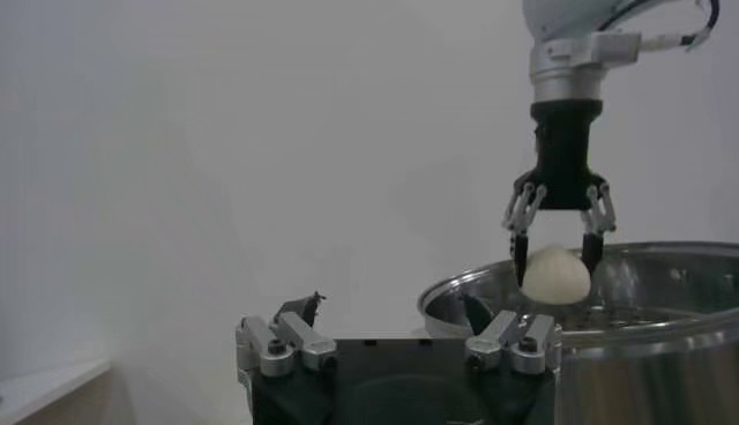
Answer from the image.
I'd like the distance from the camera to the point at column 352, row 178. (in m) 0.638 m
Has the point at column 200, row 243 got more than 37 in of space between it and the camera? No
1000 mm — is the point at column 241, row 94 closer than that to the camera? Yes
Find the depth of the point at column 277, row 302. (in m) 0.649 m
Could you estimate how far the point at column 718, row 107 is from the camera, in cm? 63.9 cm
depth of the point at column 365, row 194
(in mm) 640 mm
